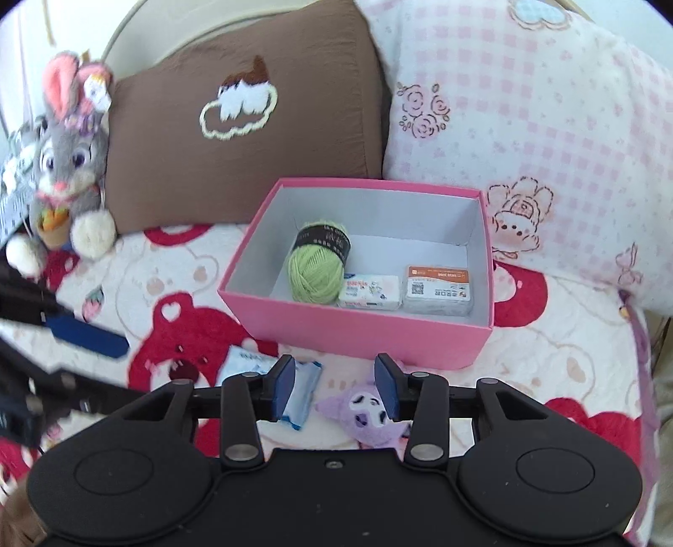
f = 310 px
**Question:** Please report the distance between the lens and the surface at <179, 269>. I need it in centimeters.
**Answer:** It's 51.1cm away.

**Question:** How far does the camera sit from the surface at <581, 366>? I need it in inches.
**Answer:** It's 12.0in away.

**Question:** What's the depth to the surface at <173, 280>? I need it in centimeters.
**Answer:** It's about 49.7cm away.

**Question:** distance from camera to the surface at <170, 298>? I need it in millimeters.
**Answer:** Depth: 475mm.

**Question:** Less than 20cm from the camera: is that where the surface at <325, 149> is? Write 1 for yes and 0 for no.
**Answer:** 0

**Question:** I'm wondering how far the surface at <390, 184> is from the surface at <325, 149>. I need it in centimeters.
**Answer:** roughly 10.2cm

